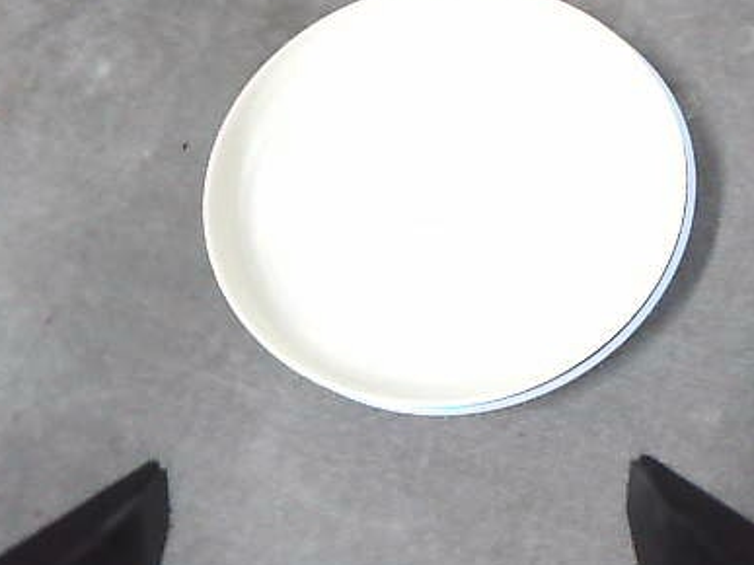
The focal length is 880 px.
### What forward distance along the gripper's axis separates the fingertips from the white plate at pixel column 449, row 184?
288 millimeters

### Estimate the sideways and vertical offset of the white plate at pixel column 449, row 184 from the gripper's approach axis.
Right: 23 millimeters and down: 34 millimeters

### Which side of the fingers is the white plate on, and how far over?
Right: 23 millimeters

